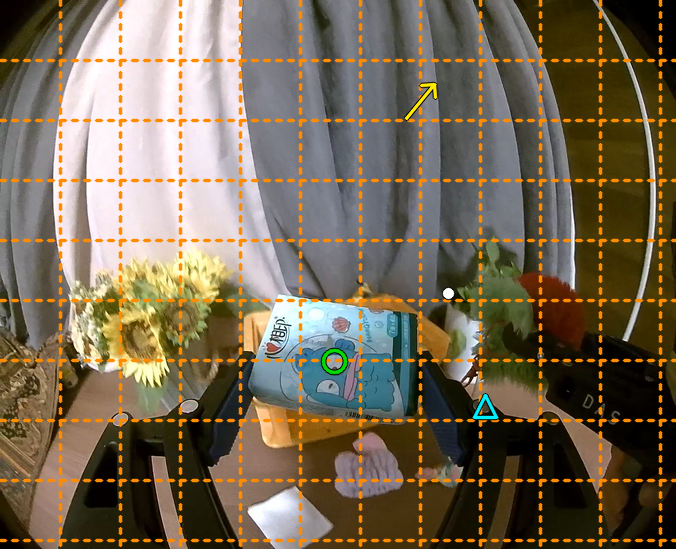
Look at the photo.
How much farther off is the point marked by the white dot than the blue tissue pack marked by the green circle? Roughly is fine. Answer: Approx. 497 mm
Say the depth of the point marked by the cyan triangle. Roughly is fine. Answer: Approx. 69 mm
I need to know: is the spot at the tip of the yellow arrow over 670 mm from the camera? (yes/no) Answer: No
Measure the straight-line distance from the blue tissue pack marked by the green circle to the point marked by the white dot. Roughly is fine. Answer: Approx. 572 mm
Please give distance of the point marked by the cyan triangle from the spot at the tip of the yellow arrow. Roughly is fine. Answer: Approx. 495 mm
